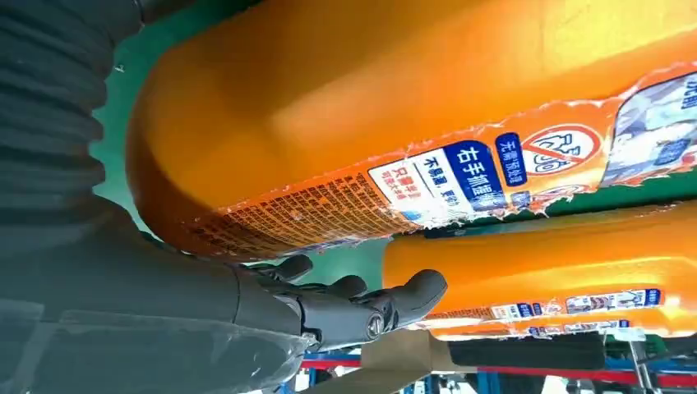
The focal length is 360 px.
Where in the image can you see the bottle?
(428, 106)

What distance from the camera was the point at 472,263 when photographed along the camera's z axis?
25.5 centimetres
